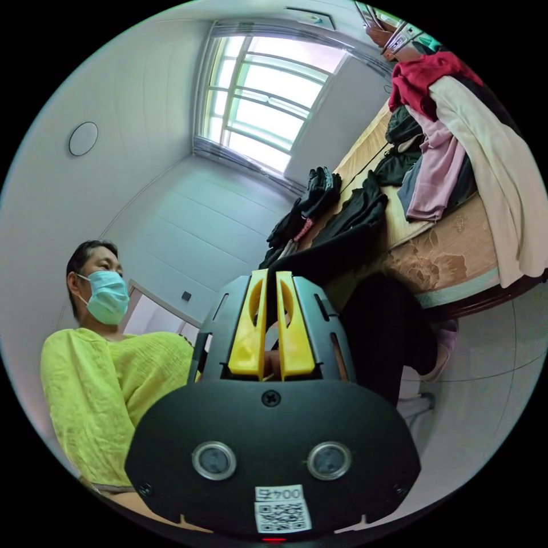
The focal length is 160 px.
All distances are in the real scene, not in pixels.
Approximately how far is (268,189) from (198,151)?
193.0 centimetres

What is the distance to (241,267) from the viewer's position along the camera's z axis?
238.7 centimetres

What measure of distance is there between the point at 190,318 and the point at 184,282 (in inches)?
19.95

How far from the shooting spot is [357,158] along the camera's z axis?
103.1cm

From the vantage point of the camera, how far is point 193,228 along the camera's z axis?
2324 millimetres

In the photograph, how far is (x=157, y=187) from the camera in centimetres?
229.4

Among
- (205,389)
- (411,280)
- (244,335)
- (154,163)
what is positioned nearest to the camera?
(205,389)

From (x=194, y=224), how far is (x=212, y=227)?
1.022ft

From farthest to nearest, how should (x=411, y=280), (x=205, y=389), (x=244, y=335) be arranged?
1. (x=411, y=280)
2. (x=244, y=335)
3. (x=205, y=389)

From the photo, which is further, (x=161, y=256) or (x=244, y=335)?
(x=161, y=256)

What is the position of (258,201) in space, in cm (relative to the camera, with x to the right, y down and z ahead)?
(-32.3, -145.0, 287.1)

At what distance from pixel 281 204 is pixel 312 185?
2.075m

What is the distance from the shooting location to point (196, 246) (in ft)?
7.435

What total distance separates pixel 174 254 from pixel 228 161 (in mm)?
2288

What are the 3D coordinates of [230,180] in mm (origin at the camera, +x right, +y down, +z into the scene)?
(-903, -1977, 2839)

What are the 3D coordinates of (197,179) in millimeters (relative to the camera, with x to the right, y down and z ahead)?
(-1545, -1945, 2620)

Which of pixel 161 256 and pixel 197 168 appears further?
pixel 197 168

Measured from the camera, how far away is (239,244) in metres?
2.494

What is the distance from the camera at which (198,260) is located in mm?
2217

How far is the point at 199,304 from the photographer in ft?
6.714

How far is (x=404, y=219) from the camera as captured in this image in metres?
0.362

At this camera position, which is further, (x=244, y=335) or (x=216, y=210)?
(x=216, y=210)

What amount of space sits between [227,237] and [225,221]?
32.2 centimetres
